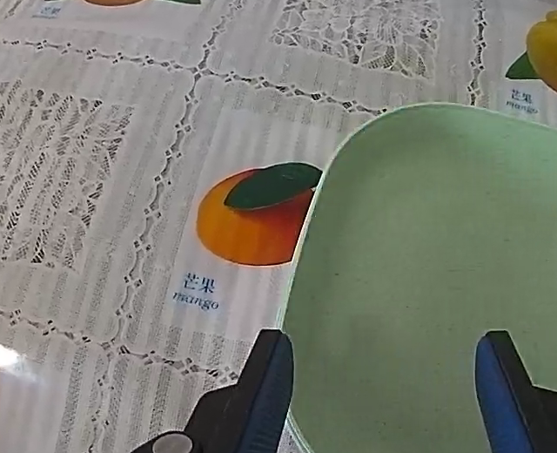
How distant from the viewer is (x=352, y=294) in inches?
6.72

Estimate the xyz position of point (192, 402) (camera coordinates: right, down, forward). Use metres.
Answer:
(-0.031, 0.059, 0.174)

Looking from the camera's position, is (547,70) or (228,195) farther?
(547,70)

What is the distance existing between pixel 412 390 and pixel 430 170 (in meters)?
0.08

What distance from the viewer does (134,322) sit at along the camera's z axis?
18.5 centimetres

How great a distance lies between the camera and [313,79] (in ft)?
0.76

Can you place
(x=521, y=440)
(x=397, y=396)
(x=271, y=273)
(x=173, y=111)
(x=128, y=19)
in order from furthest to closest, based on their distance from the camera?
(x=128, y=19), (x=173, y=111), (x=271, y=273), (x=397, y=396), (x=521, y=440)

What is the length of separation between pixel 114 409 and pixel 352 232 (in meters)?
0.10

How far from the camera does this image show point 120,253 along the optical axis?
19.5 cm

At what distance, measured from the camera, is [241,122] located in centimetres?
22.1

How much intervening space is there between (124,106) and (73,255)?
0.07 meters

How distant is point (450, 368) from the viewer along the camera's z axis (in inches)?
6.49

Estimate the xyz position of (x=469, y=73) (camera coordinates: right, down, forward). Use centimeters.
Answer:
(9.0, -7.4, 23.8)

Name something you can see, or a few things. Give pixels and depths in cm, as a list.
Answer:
- green plate (498,301): 17.4 cm
- table (63,162): 21.1 cm

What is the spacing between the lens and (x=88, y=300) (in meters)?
0.19

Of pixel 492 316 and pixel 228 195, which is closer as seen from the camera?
pixel 492 316

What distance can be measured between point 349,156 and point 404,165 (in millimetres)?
23

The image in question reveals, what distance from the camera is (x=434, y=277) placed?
17.6cm
